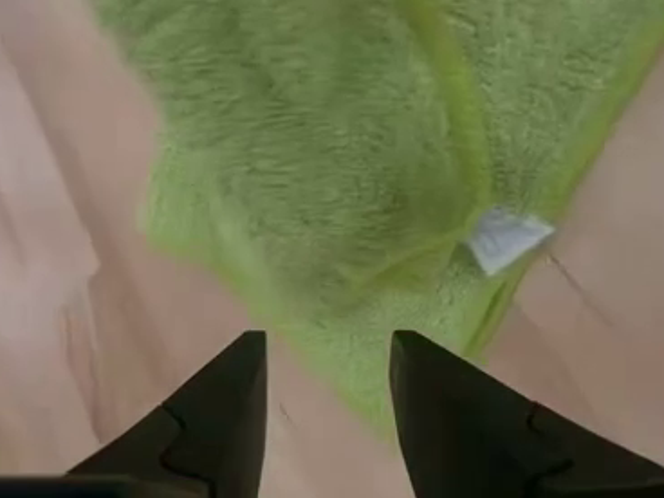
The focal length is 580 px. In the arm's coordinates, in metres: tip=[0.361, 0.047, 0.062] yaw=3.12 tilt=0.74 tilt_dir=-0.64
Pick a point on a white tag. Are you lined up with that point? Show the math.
White tag: at (506, 237)
Where the gripper would land, going straight down: (464, 325)
Error right in the picture ≈ 0.011 m
Error up in the picture ≈ 0.025 m
Picture right, in the arm's axes = (cos(yaw), sin(yaw)) = (cos(3.12), sin(3.12)) = (-1.000, 0.022)
Picture up, in the arm's axes = (-sin(yaw), cos(yaw)) = (-0.022, -1.000)
Move = error right · picture right + error up · picture up = 0.011 · (-1.000, 0.022) + 0.025 · (-0.022, -1.000) = (-0.012, -0.025) m
Goal = tip + move = (0.361, 0.047) + (-0.012, -0.025) = (0.349, 0.022) m
Distance to move = √((-0.012)² + (-0.025)²) = 0.028 m
Lined up (within 0.02 m)? 0.028 ≥ 0.02, so no
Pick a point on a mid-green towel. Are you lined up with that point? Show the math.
Mid-green towel: at (392, 67)
Where the gripper would land, going straight down: (464, 325)
Error right in the picture ≈ -0.016 m
Error up in the picture ≈ 0.075 m
Picture right, in the arm's axes = (cos(yaw), sin(yaw)) = (cos(3.12), sin(3.12)) = (-1.000, 0.022)
Picture up, in the arm's axes = (-sin(yaw), cos(yaw)) = (-0.022, -1.000)
Move = error right · picture right + error up · picture up = -0.016 · (-1.000, 0.022) + 0.075 · (-0.022, -1.000) = (0.014, -0.075) m
Goal = tip + move = (0.361, 0.047) + (0.014, -0.075) = (0.375, -0.028) m
Distance to move = √(0.014² + (-0.075)²) = 0.076 m
Lined up (within 0.02 m)? 0.076 ≥ 0.02, so no
